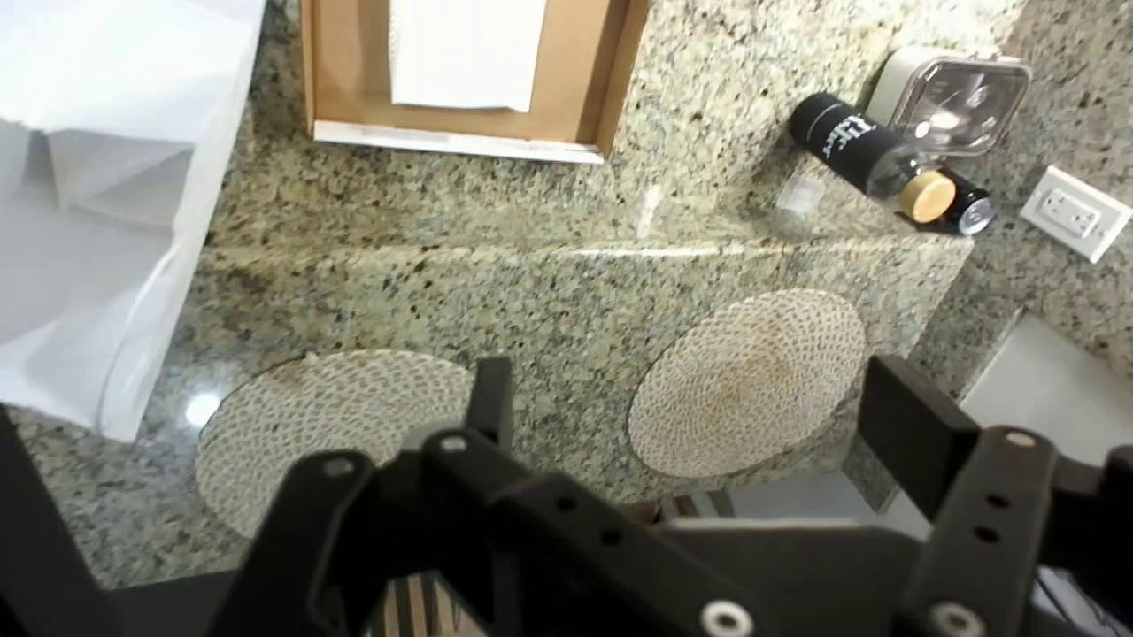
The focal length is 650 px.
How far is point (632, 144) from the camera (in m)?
0.78
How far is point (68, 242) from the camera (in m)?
0.40
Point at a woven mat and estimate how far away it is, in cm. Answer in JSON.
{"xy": [748, 385], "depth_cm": 94.4}
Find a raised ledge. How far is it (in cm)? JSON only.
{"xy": [549, 328], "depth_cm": 76.8}
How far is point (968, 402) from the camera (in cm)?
94.8
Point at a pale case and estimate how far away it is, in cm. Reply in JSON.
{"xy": [960, 102], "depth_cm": 81.7}
